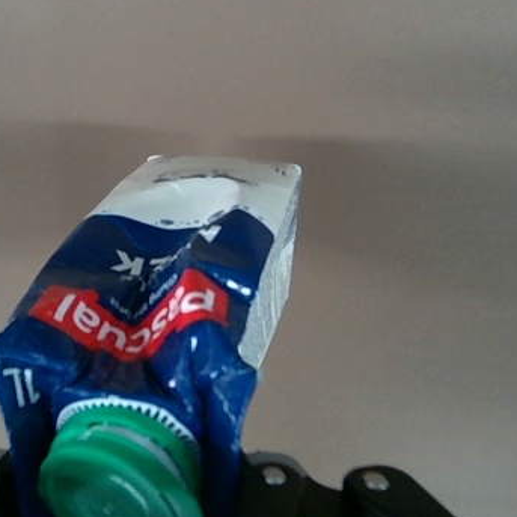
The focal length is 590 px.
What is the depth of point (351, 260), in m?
0.43
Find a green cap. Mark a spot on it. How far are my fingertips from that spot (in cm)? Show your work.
Where the fingertips would meet: pixel (138, 427), depth ≈ 16.4 cm
Green cap: pixel (118, 475), depth ≈ 10.9 cm
Forward = object depth − fingertip depth = 10.9 − 16.4 = -5.5 cm
Right of the fingertips ≈ 0.0 cm
Down from the fingertips ≈ -1.1 cm
Distance = √(forward² + right² + down²) = √((-5.5)² + 0.0² + (-1.1)²) = 5.6 cm
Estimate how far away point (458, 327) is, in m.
0.44
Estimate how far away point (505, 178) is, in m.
0.39
